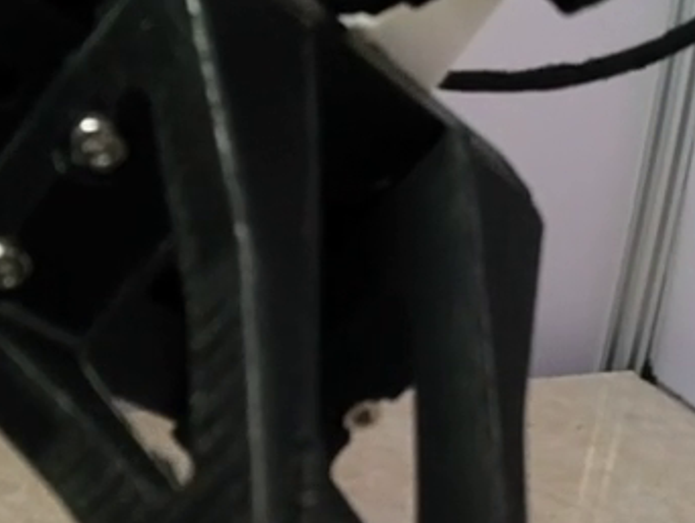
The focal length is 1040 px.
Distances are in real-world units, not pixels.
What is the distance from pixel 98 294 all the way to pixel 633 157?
849 mm

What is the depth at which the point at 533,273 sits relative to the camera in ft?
0.482

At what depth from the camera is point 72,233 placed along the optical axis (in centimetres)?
12.7

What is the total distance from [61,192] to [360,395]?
0.056m

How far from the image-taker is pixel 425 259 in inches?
5.65

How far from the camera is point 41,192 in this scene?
0.125 metres

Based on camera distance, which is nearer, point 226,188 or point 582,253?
point 226,188

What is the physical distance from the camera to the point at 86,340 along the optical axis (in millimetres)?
134

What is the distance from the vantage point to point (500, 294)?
13.6cm

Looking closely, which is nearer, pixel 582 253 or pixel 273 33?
pixel 273 33

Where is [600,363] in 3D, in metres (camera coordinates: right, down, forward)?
(0.245, 0.097, 0.987)

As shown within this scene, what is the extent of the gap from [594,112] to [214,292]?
2.731 feet

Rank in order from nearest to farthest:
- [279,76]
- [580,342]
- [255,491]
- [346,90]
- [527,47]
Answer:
[255,491]
[279,76]
[346,90]
[527,47]
[580,342]

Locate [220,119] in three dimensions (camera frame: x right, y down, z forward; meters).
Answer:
(-0.013, -0.015, 0.107)

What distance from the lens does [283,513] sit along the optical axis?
0.088 metres

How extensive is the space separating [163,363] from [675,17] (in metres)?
0.830

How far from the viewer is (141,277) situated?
133 millimetres

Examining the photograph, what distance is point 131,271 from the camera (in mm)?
132

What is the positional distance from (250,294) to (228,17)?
3.7cm

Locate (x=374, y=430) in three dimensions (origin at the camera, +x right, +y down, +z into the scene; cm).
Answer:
(2.0, 12.5, 76.2)

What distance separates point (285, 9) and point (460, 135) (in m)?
0.036

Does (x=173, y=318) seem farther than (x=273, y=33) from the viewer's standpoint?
Yes

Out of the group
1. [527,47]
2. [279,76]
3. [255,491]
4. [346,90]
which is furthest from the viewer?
[527,47]
